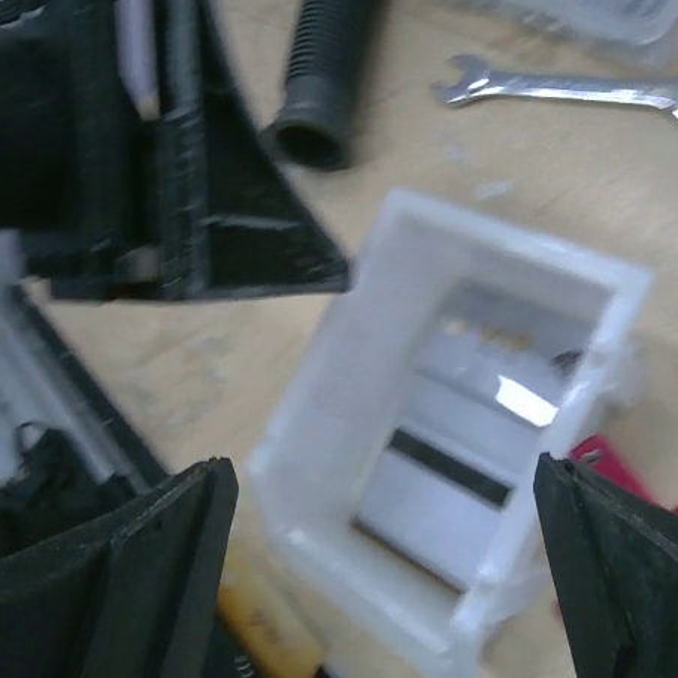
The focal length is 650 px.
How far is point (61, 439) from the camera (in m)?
0.445
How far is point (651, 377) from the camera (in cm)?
29.2
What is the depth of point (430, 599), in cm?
29.0
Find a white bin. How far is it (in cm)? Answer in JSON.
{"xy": [469, 363], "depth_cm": 32.6}
